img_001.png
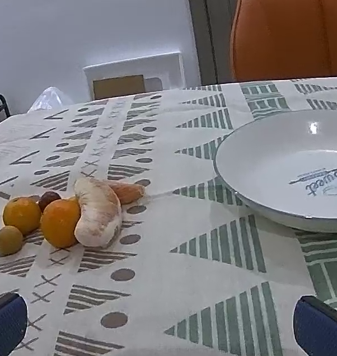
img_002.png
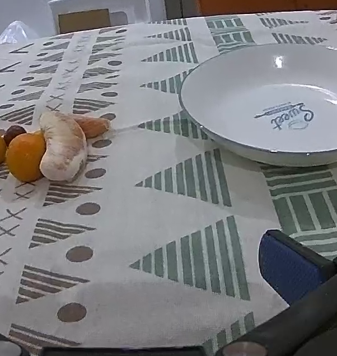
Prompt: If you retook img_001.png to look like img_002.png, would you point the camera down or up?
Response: down

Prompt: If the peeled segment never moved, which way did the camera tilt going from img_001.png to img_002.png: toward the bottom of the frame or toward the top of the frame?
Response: toward the bottom of the frame

